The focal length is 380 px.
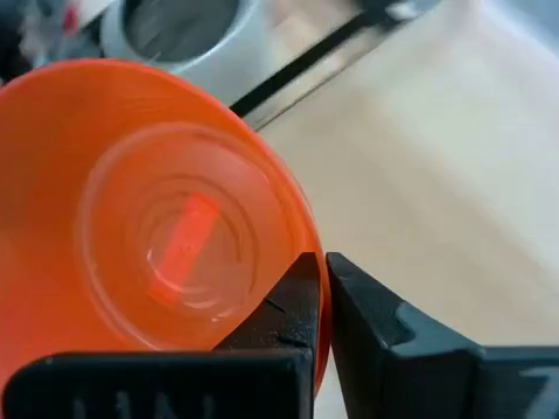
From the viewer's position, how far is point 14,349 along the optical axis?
13.4cm

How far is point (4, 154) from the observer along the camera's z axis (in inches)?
5.22

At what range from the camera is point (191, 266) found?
0.14 metres

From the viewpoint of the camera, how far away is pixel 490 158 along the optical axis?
21.6 cm

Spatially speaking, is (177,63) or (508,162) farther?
(177,63)

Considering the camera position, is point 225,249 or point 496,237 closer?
point 225,249

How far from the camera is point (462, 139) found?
0.23 meters

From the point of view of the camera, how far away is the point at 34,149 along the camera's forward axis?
0.444ft

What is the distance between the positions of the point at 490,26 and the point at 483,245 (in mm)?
144

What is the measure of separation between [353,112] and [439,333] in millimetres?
225

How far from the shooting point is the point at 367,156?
0.819ft

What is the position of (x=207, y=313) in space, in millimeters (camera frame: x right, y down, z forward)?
(-26, 37, 138)

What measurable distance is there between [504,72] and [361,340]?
0.23 metres

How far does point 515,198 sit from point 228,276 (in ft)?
0.55

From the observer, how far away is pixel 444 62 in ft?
0.80

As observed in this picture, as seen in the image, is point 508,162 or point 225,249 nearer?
point 225,249

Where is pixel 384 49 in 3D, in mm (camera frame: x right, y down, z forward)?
(75, -114, 270)

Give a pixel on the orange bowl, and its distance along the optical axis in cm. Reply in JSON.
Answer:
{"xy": [120, 222], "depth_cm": 14.7}
